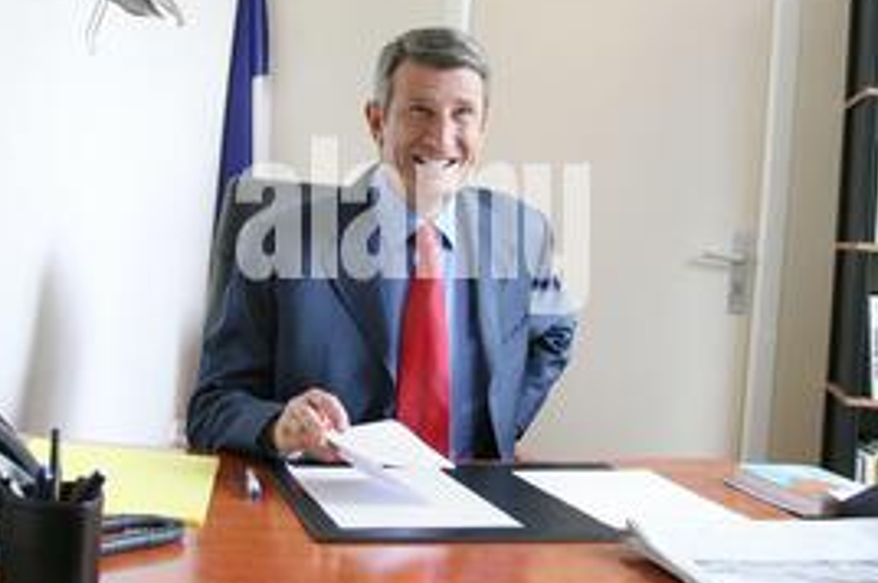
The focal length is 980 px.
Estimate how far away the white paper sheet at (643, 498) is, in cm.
120.5
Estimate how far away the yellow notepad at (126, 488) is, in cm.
110.4
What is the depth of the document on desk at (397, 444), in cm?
110.4
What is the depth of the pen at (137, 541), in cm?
86.9
